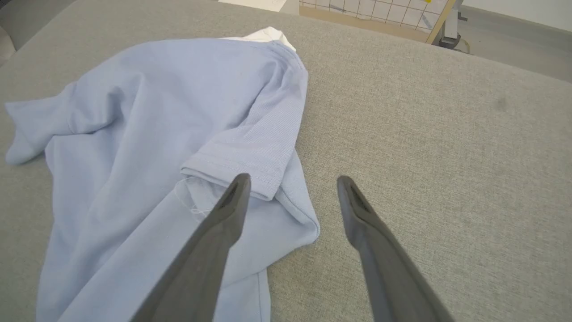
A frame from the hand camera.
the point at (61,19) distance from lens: 0.363 m
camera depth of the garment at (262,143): 0.181 m
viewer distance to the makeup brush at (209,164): no makeup brush in view
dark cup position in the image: no dark cup visible
